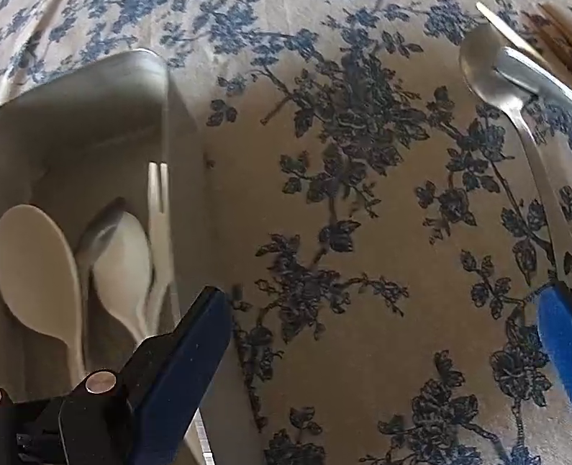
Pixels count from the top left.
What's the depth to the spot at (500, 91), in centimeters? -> Its depth is about 19.8 centimeters.
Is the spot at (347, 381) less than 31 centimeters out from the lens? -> Yes.
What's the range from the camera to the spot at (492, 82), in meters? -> It's about 0.201 meters away.
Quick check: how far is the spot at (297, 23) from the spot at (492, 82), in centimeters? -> roughly 12.2 centimeters
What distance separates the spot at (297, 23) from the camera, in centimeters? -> That's 24.8 centimeters.
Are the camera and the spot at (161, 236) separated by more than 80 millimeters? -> Yes.
